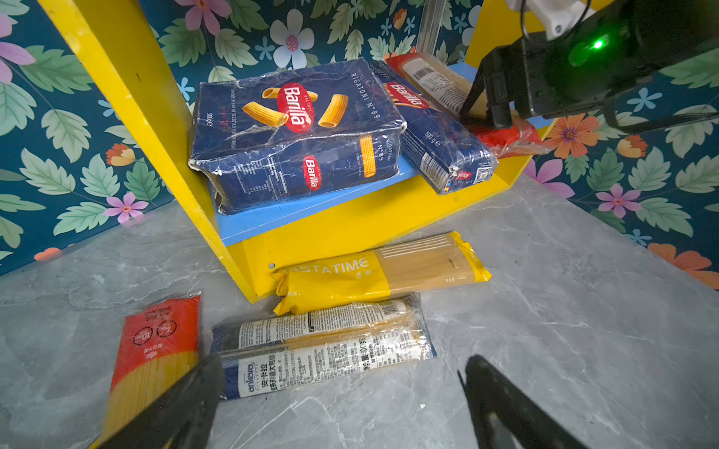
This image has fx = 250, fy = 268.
Does the yellow-ended bag at x=433, y=262 appear to the left or to the right of the wide pasta box at x=298, y=133 in the frame?
right
To reach the yellow-ended bag at x=433, y=262, which is stationary, would the wide pasta box at x=298, y=133 move closer to the camera or farther from the camera?
farther
With respect to the picture, does the wide pasta box at x=298, y=133 head down or up to reach the yellow-ended bag at x=433, y=262?
down
